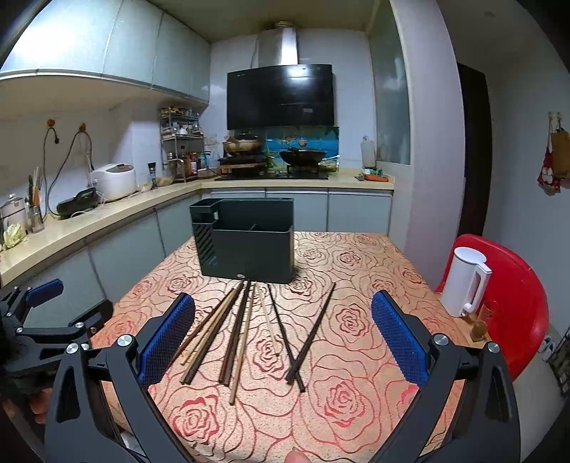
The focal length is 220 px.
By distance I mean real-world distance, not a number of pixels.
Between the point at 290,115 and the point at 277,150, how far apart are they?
1.063 ft

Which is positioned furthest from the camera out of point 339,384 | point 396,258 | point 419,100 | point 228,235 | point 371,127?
point 371,127

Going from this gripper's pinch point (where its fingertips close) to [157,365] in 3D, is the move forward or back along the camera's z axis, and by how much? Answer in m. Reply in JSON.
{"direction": "back", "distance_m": 0.063}

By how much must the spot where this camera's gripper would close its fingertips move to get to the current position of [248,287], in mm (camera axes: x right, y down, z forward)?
(-69, 70, 294)

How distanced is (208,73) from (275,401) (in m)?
2.199

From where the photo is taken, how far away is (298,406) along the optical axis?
19.2 cm

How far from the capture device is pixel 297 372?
0.239 metres

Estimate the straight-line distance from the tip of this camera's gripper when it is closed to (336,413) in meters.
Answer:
0.180

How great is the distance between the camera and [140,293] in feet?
1.291

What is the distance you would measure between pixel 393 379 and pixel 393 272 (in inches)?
11.47

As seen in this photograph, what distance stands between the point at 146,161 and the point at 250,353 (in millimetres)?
1470

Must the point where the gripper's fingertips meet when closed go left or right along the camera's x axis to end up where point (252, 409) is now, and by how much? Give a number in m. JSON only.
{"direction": "left", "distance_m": 0.036}

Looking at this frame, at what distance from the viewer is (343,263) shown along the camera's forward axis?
1.686 feet

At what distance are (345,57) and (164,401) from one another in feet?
6.954

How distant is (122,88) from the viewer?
0.773m

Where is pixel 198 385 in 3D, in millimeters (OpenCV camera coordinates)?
(-106, 191, 213)

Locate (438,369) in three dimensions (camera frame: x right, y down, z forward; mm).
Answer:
(52, 45, 49)

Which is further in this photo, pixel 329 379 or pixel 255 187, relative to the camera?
pixel 255 187

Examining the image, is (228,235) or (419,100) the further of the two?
(419,100)

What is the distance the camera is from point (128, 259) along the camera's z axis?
2.484 feet

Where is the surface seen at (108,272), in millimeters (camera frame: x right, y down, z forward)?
(-674, 148, 640)

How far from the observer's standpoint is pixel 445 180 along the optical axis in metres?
0.809

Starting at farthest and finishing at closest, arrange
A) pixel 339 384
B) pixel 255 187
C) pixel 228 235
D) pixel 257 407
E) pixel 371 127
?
pixel 371 127 > pixel 255 187 > pixel 228 235 > pixel 339 384 > pixel 257 407

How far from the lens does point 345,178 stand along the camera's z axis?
1.351 meters

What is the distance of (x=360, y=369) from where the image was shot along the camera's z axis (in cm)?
23.5

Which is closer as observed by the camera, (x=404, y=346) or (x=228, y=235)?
(x=404, y=346)

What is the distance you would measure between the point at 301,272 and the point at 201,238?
22.9 centimetres
